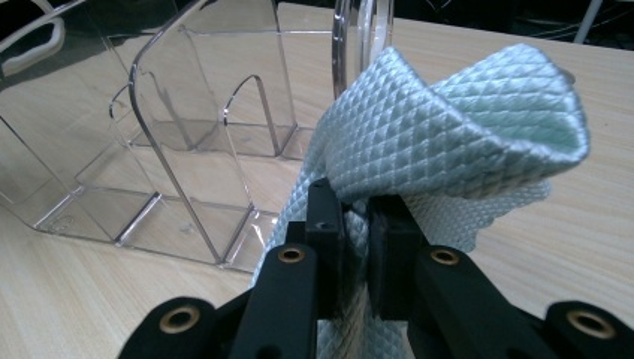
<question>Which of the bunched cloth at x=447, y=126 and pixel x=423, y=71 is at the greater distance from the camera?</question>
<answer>Farther: pixel x=423, y=71</answer>
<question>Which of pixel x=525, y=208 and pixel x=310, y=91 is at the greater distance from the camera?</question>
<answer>Farther: pixel x=310, y=91</answer>
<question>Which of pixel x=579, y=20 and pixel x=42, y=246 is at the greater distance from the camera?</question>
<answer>Farther: pixel x=579, y=20</answer>
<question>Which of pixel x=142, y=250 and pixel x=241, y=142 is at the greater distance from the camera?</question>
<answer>Farther: pixel x=241, y=142</answer>
